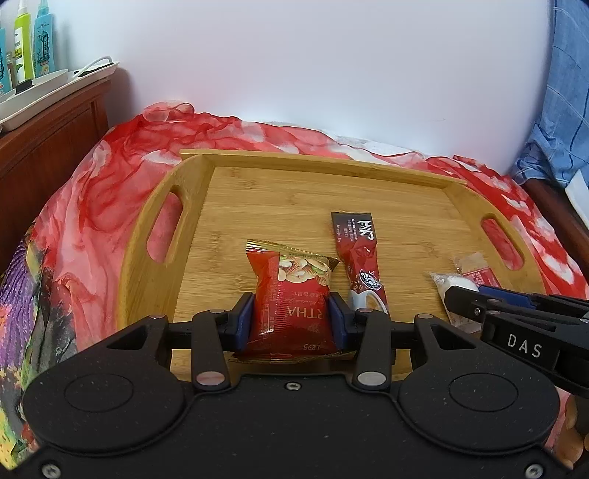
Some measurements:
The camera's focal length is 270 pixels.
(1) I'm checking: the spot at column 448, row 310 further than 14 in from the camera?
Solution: Nope
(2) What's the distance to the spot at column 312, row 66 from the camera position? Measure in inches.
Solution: ~17.7 in
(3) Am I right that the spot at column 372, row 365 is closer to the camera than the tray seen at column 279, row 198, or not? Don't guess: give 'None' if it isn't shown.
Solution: Yep
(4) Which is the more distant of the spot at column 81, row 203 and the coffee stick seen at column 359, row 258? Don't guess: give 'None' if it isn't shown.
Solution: The spot at column 81, row 203
